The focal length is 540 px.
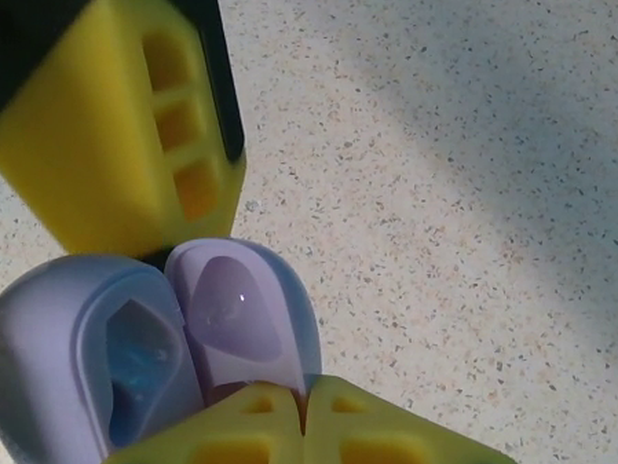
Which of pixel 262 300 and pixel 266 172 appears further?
pixel 266 172

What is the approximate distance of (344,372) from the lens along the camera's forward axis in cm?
29.9

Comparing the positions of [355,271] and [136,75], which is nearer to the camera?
[136,75]

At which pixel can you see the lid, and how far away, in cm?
[241,304], 8.8 cm

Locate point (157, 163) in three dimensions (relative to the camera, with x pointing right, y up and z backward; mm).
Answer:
(-25, 11, -87)

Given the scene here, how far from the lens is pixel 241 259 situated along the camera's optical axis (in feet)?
0.27

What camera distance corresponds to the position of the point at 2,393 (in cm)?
8.0

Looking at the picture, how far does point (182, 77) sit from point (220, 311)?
0.04m

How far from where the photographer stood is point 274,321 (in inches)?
3.24

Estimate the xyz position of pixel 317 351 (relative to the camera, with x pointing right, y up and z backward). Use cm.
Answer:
(0.1, -2.0, -9.0)

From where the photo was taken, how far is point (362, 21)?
1.185 ft

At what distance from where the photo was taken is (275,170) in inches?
13.19

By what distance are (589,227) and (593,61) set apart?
0.11m

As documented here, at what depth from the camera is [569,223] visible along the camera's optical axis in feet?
1.02

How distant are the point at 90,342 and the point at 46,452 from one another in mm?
21

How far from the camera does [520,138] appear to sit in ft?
1.08

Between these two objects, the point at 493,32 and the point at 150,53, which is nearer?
the point at 150,53

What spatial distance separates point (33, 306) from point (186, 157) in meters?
0.03
